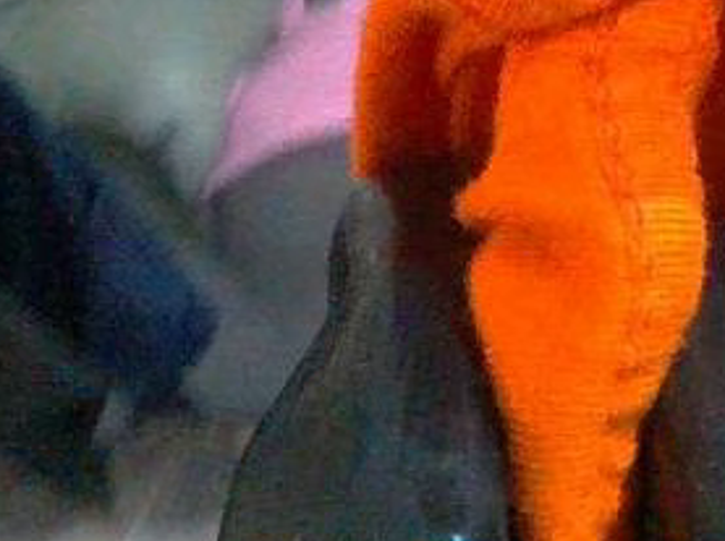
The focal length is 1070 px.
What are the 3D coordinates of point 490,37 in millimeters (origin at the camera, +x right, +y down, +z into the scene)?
(8, -15, 68)

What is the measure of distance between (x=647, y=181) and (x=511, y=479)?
19 millimetres

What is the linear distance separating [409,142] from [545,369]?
0.032 metres

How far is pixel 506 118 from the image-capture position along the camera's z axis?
0.067 meters

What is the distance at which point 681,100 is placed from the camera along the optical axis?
0.064m

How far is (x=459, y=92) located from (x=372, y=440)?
1.18 inches

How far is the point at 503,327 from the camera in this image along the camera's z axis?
64 mm

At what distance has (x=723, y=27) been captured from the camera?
71 millimetres

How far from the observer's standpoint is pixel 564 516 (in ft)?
0.201

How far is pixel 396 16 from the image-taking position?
0.078 m

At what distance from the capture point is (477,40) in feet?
0.227

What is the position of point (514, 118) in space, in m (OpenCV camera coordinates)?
(0.010, -0.010, 0.066)

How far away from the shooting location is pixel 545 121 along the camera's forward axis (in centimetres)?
6.4

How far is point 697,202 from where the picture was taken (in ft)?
0.209

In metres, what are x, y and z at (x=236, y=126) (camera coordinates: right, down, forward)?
(-0.126, -0.148, 1.075)
